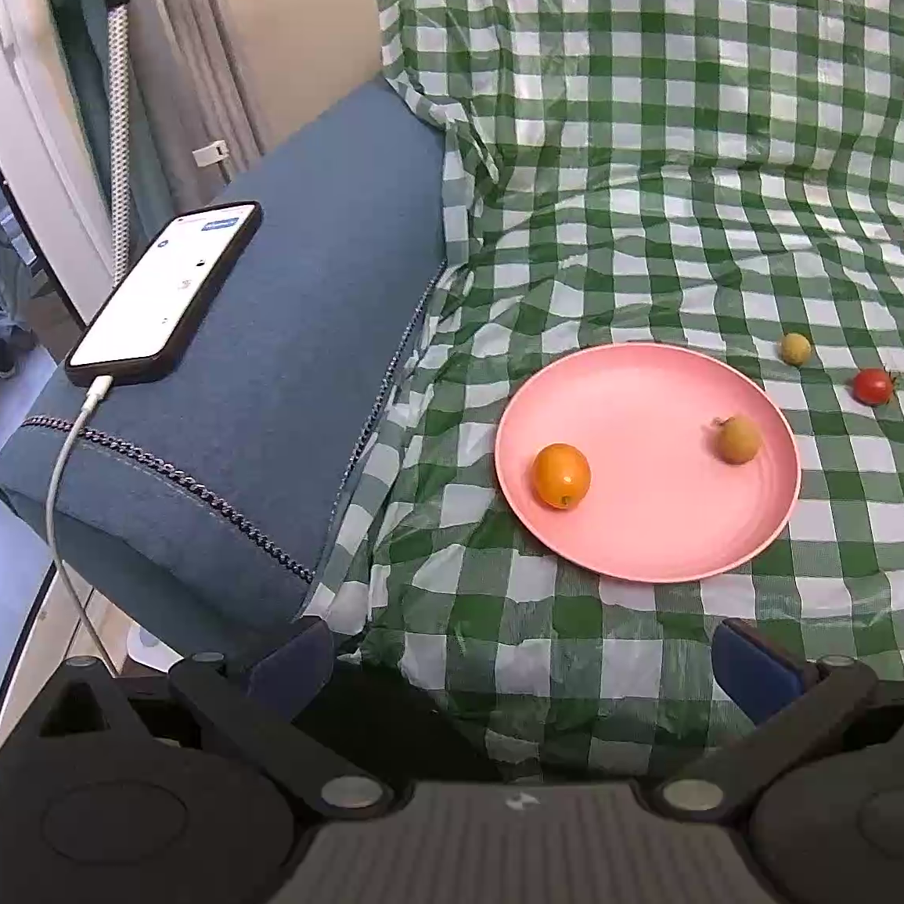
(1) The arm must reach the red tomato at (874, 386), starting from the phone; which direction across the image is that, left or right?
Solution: right
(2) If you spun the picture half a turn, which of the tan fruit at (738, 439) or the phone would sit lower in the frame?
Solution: the phone
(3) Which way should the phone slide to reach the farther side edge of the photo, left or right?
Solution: right
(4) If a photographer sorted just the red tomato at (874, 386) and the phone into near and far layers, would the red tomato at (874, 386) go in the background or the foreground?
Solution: the background
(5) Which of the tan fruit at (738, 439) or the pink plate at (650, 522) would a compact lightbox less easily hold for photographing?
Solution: the pink plate
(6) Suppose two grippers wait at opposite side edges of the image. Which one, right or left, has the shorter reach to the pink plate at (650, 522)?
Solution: right
